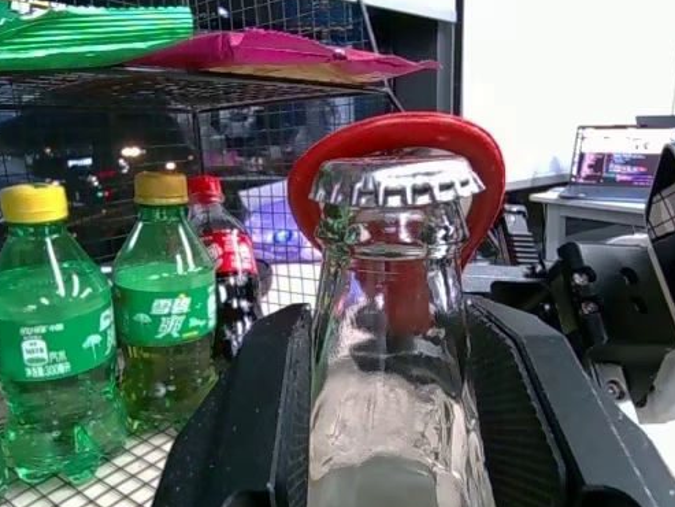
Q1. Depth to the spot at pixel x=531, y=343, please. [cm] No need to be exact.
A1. It's 8 centimeters away.

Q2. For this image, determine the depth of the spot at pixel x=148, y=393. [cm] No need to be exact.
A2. It's about 33 centimeters away.

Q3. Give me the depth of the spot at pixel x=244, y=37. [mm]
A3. About 206 millimeters.

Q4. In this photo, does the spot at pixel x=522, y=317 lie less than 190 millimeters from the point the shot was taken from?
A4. yes

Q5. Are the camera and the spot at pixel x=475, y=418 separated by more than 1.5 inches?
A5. yes

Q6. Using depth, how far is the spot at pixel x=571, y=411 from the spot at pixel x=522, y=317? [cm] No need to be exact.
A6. I'd say 3 centimeters.

